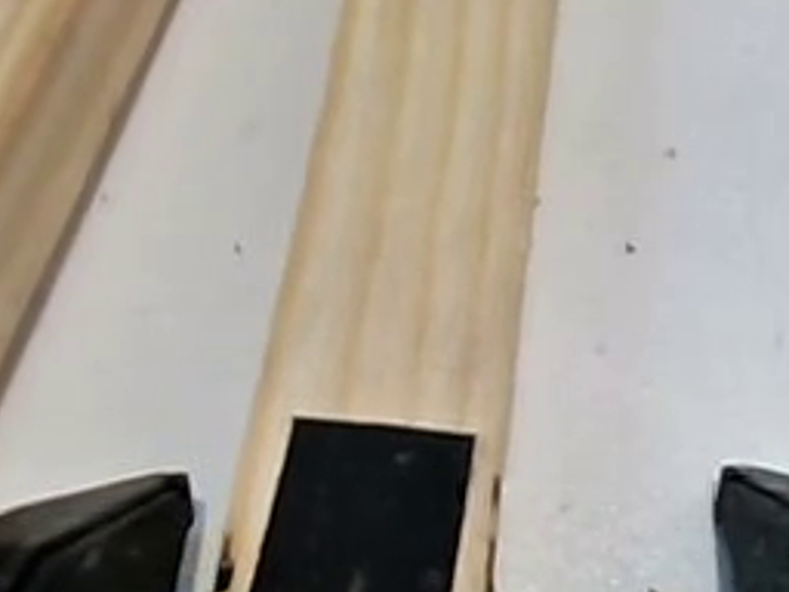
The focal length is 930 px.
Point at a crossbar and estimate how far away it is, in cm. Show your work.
Location: (408, 195)
Endpoints: (308, 174), (531, 208)
Apparent size = sqrt((531 - 308)^2 + (208 - 174)^2) = 226 px
Actual size ≈ 2.6 cm
Distance from the camera = focal length * actual size / apparent size = 930 * 2.6 / 226 = 10.7 cm
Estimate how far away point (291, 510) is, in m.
0.09
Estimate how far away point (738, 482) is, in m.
0.09
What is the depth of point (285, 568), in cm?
9.0
